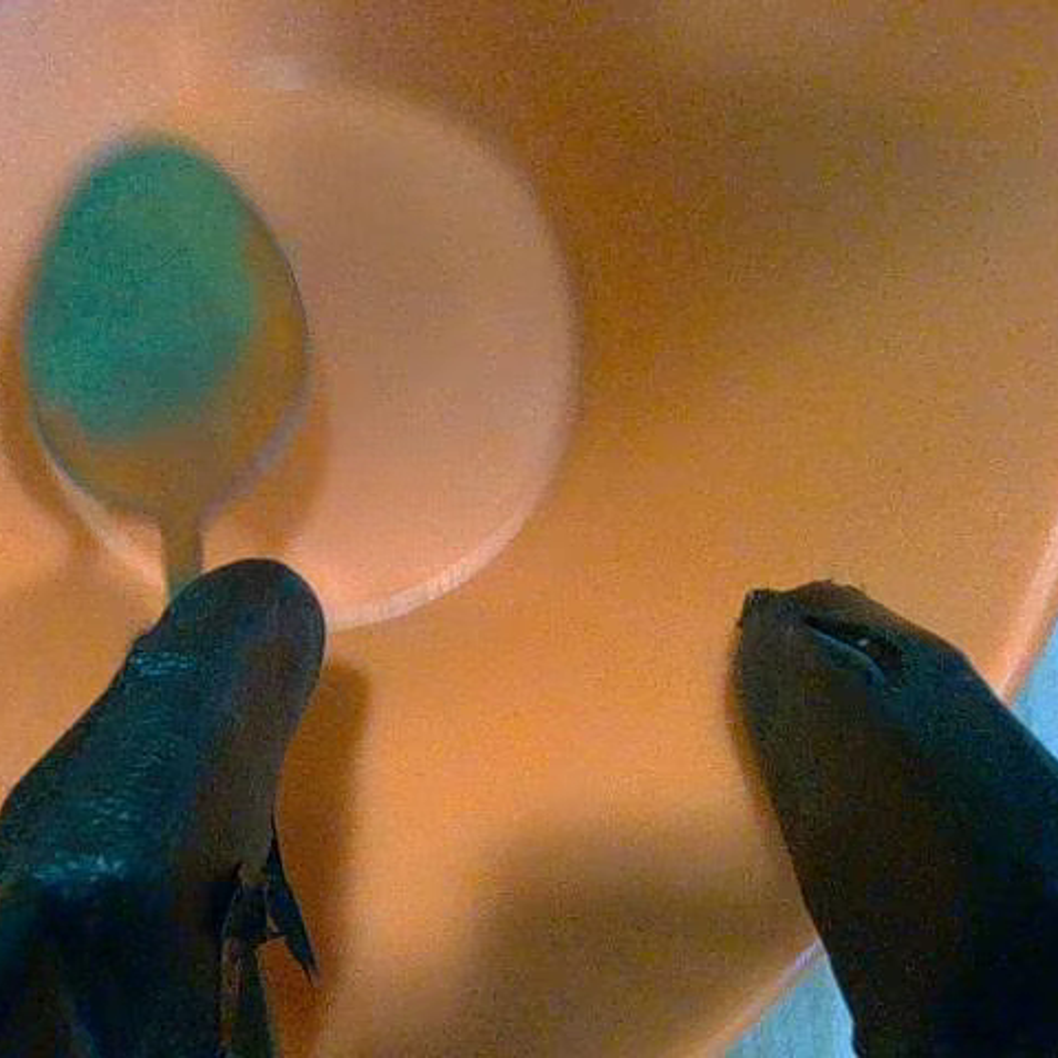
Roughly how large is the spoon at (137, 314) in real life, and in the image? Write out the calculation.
True span ≈ 5.1 cm
Opposite edges: (57, 220), (266, 465)
Apparent span = sqrt((266 - 57)^2 + (465 - 220)^2) = 322 px
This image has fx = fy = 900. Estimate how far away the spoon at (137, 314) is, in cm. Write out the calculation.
Distance = focal length * true span / apparent span = 900 * 5.1 / 322 = 14.3 cm
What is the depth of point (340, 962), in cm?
9.9
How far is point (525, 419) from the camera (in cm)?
15.3
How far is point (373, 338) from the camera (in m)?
0.151
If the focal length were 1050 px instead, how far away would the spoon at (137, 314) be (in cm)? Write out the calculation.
Distance = focal length * true span / apparent span = 1050 * 5.1 / 322 = 16.6 cm
